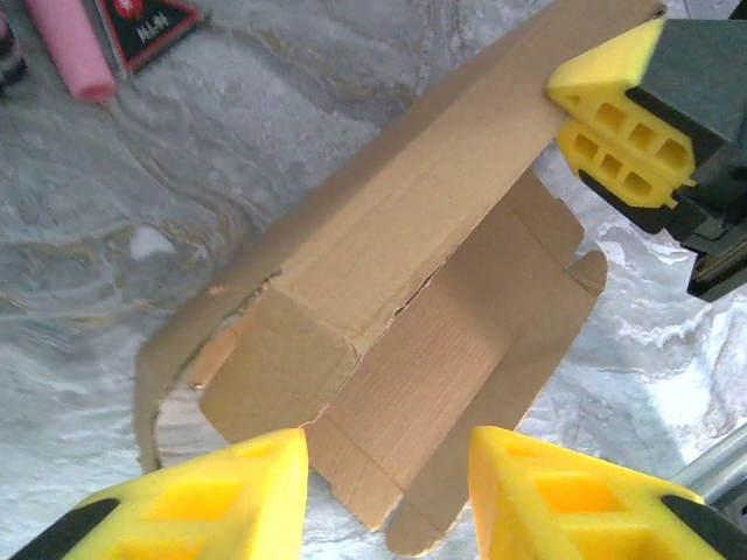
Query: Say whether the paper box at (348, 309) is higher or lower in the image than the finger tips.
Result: higher
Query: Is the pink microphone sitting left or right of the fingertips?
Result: left
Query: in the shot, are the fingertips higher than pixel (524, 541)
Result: yes
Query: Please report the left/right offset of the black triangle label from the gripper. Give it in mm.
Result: left 137 millimetres
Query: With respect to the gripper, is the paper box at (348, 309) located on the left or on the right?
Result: left
